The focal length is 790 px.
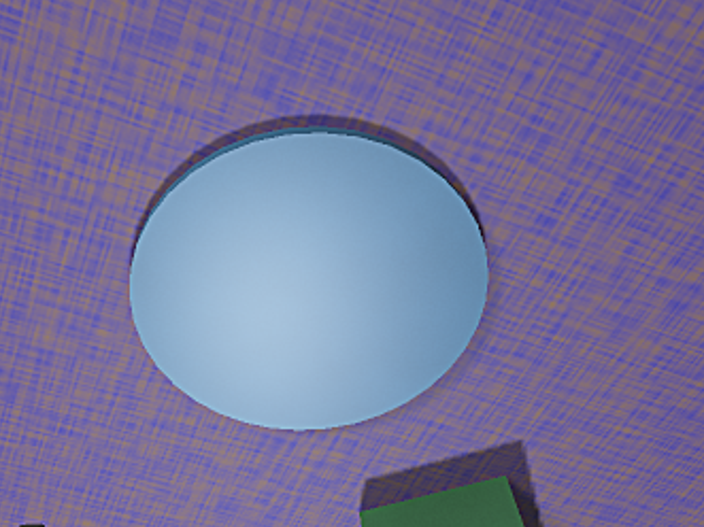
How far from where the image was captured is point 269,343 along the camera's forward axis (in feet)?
0.723

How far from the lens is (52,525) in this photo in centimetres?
25.7

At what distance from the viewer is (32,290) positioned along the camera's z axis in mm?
207

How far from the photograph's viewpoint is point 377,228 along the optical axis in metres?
0.204

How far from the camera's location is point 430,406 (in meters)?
0.245

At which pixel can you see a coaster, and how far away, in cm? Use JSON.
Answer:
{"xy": [309, 279], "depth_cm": 21.0}
